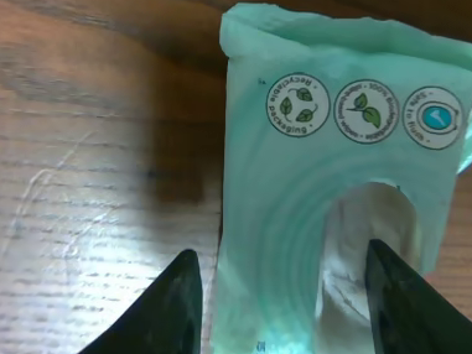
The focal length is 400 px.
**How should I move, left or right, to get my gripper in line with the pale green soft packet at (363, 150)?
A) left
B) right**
B

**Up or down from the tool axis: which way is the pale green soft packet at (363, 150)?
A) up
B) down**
A

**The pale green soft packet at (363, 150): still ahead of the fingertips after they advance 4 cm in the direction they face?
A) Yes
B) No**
B

